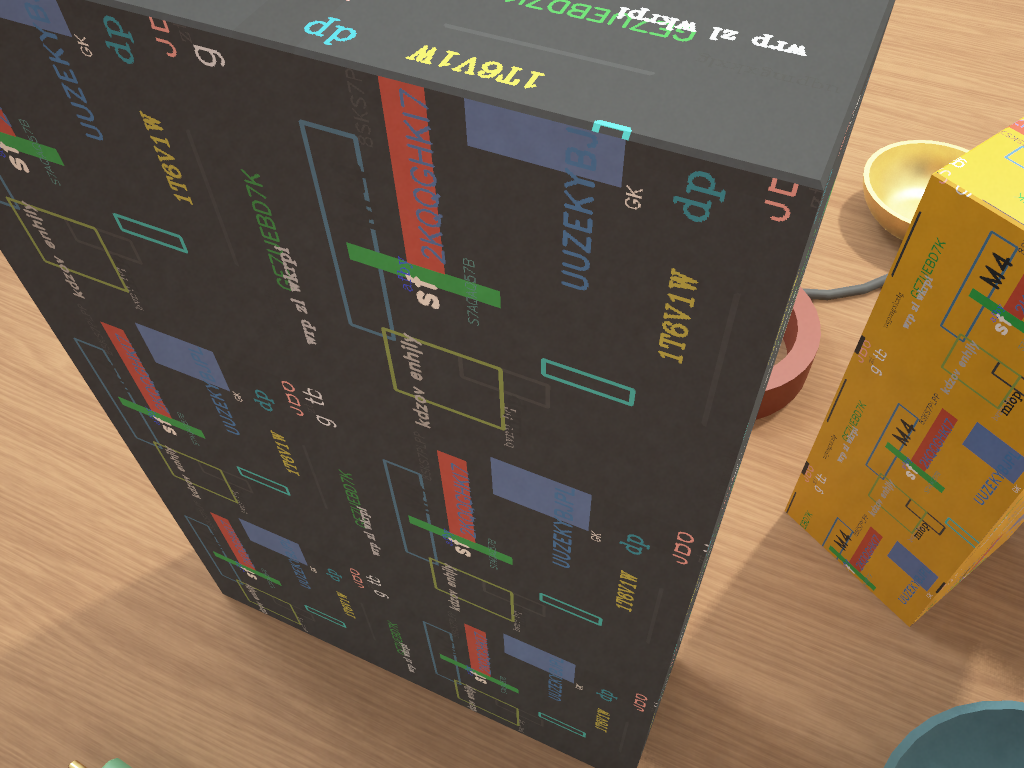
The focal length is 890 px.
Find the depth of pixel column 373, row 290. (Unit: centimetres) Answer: 17.2cm
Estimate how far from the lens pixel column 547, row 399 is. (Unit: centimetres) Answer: 17.4cm
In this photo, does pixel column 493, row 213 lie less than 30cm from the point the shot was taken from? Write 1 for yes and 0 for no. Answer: 1
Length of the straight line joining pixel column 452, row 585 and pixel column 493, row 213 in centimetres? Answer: 15.5cm
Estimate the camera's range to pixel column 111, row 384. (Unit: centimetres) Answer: 26.7cm
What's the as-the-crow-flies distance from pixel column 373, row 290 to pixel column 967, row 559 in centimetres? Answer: 27.0cm
